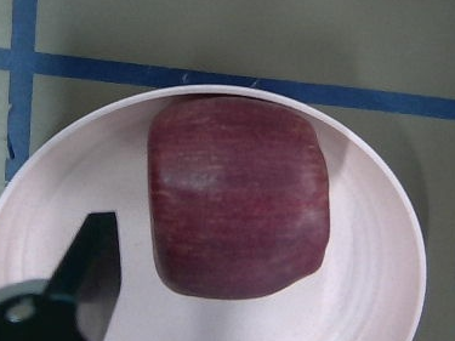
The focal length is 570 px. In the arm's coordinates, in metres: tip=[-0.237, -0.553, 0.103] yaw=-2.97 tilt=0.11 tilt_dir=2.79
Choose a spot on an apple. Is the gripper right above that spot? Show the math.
Apple: pixel (238, 174)
Spot straight below the gripper: (274, 184)
Error right in the image ≈ -0.012 m
Error up in the image ≈ 0.003 m
Image right, in the arm's axes = (cos(yaw), sin(yaw)) = (cos(-2.97), sin(-2.97)) = (-0.985, -0.171)
Image up, in the arm's axes = (-sin(yaw), cos(yaw)) = (0.171, -0.985)
Move = error right × image right + error up × image up = -0.012 × (-0.985, -0.171) + 0.003 × (0.171, -0.985) = (0.012, -0.001) m
Target = tip + move = (-0.237, -0.553) + (0.012, -0.001) = (-0.225, -0.554) m
Distance to move = √(0.012² + (-0.001)²) = 0.012 m
Lined up (within 0.02 m)? 0.012 < 0.02, so yes
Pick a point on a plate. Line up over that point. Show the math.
Plate: pixel (340, 325)
Spot straight below the gripper: (274, 184)
Error right in the image ≈ 0.042 m
Error up in the image ≈ -0.112 m
Image right, in the arm's axes = (cos(yaw), sin(yaw)) = (cos(-2.97), sin(-2.97)) = (-0.985, -0.171)
Image up, in the arm's axes = (-sin(yaw), cos(yaw)) = (0.171, -0.985)
Move = error right × image right + error up × image up = 0.042 × (-0.985, -0.171) + (-0.112) × (0.171, -0.985) = (-0.061, 0.103) m
Target = tip + move = (-0.237, -0.553) + (-0.061, 0.103) = (-0.298, -0.450) m
Distance to move = √((-0.061)² + 0.103²) = 0.120 m
Lined up already (within 0.02 m)? 0.120 ≥ 0.02, so no
